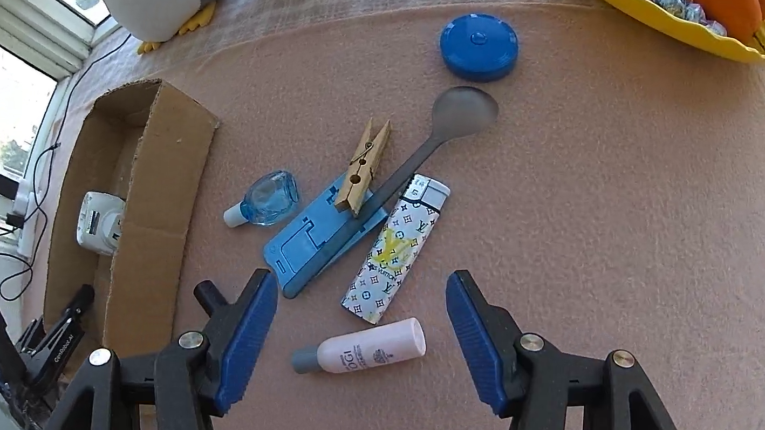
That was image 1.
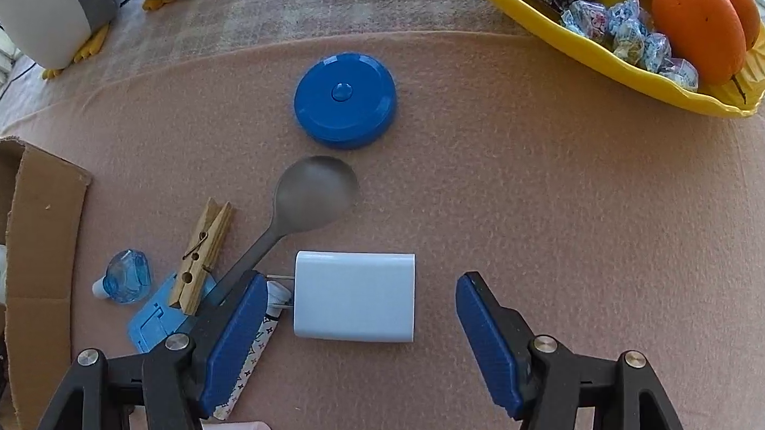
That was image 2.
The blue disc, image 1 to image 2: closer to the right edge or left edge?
left edge
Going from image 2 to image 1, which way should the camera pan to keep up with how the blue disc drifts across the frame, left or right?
right
